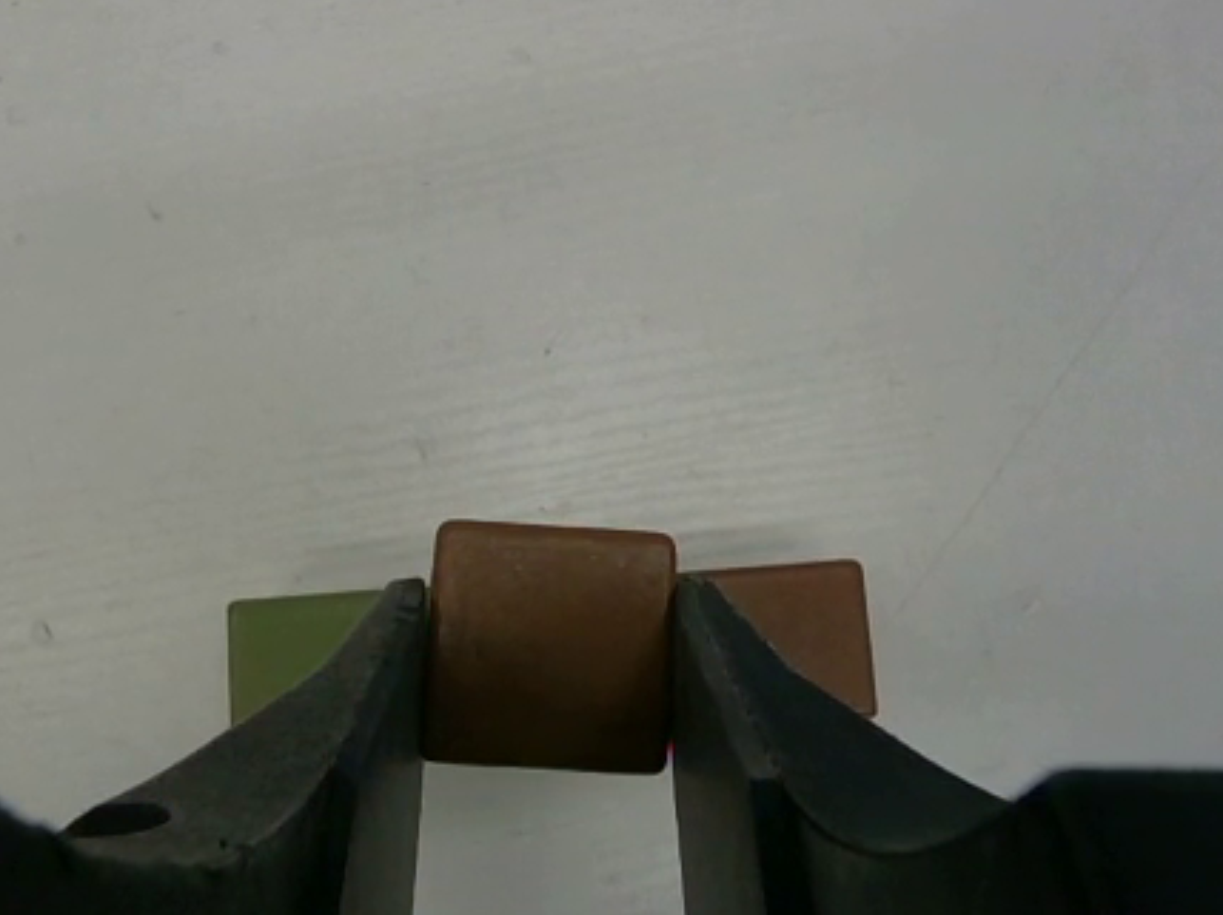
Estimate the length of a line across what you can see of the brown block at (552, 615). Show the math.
Actual size ≈ 2.8 cm
Edges: (544, 765), (557, 528)
Size in pixels = √((557 - 544)² + (765 - 528)²) = 237 px
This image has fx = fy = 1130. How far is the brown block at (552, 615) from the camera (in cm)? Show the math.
Distance = focal length · actual size / size in pixels = 1130 · 2.8 / 237 = 13.4 cm
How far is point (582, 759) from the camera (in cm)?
13.3
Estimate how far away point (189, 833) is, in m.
0.068
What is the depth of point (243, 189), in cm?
24.3
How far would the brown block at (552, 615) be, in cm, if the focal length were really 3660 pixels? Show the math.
Distance = focal length · actual size / size in pixels = 3660 · 2.8 / 237 = 43.2 cm
